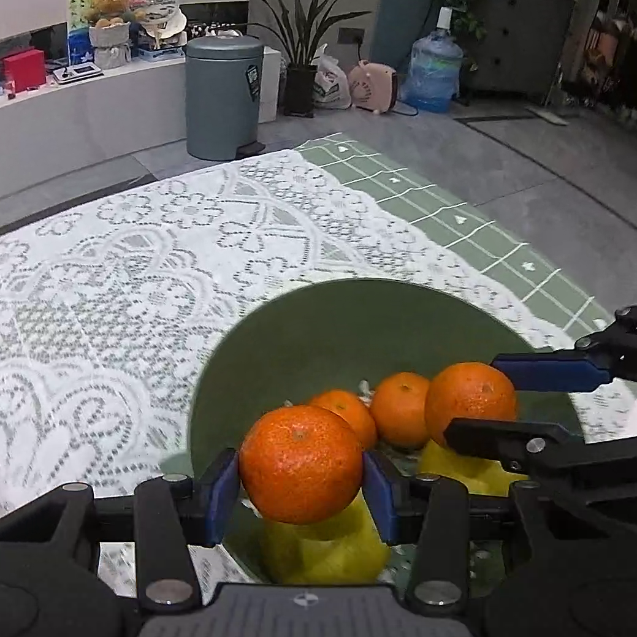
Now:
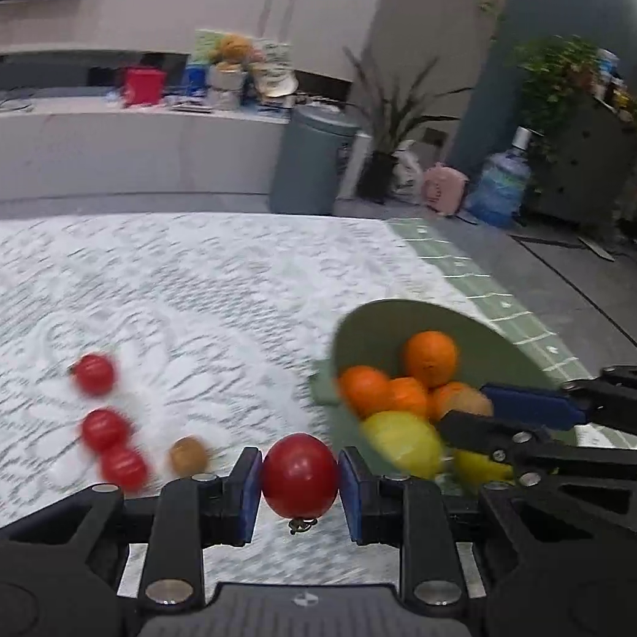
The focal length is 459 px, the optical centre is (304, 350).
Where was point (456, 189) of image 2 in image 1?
[386, 84]
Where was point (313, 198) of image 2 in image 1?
[233, 130]
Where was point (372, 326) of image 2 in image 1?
[264, 342]
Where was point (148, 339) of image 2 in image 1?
[12, 419]
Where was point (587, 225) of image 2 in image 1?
[532, 94]
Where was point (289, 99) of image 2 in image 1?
[182, 35]
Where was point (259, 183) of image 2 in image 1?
[172, 130]
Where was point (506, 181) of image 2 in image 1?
[437, 64]
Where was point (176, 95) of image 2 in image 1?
[62, 67]
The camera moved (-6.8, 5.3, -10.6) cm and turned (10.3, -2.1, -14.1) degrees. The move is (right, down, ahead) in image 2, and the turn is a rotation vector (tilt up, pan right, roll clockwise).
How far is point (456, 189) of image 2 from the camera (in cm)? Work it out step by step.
Match in image 1: (386, 84)
Lens distortion: too large to triangulate
Estimated depth: about 208.0 cm
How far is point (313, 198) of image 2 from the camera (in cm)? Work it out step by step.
Match in image 1: (233, 130)
Lens distortion: too large to triangulate
Estimated depth: about 158.3 cm
